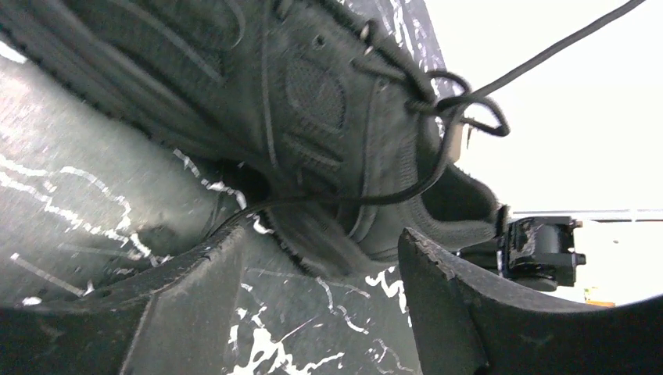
**Question:** Right or left: which way to slide the gripper toward the thin black shoelace located at (x=449, y=108)?
**Answer:** right

**Question:** How far apart are the fingertips and the shoe located at (x=274, y=83)? Roughly is fine. Don't use digits.
**Answer:** seven centimetres

**Question:** If we only count the gripper's forward direction, how far is the thin black shoelace located at (x=449, y=108) from the fingertips? Roughly is fine. Don't use digits.
**Answer:** four centimetres

